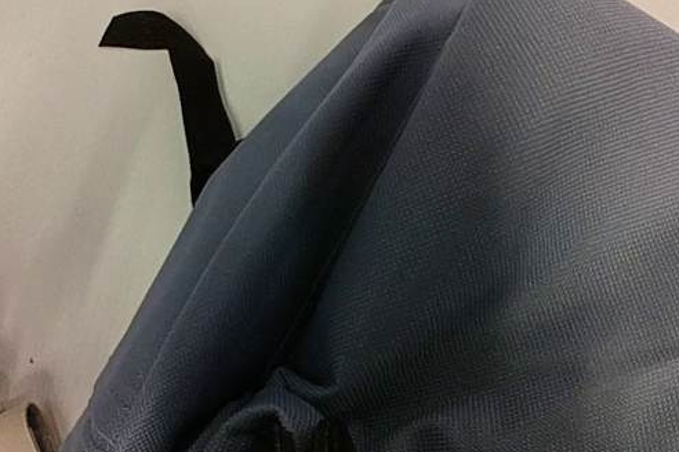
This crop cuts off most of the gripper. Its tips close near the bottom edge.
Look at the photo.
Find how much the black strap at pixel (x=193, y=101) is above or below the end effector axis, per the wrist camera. 2.0 centimeters up
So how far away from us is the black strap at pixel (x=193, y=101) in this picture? 26.3 centimeters
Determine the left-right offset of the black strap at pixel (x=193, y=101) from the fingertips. 7.4 centimeters to the left
